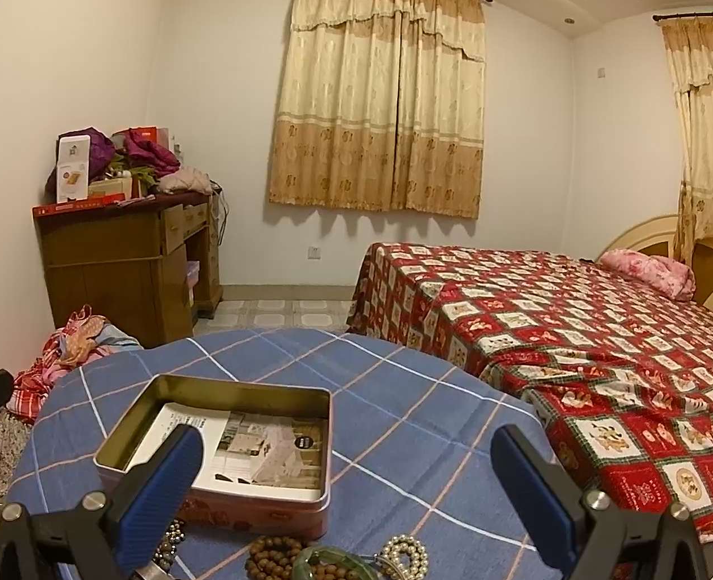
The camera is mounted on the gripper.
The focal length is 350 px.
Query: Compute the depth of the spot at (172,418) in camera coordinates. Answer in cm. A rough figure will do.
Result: 32 cm
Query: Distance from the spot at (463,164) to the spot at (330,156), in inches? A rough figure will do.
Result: 38 in
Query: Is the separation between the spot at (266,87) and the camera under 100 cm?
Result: no
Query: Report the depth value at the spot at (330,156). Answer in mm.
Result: 2167 mm
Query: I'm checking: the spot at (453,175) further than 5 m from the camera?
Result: no
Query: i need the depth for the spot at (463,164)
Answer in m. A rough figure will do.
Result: 2.31 m
